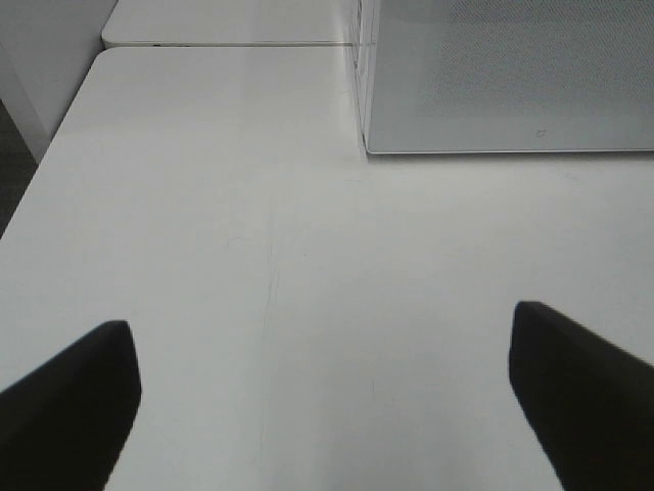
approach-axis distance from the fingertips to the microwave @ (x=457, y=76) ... 0.384 metres
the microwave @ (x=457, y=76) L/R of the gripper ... Right
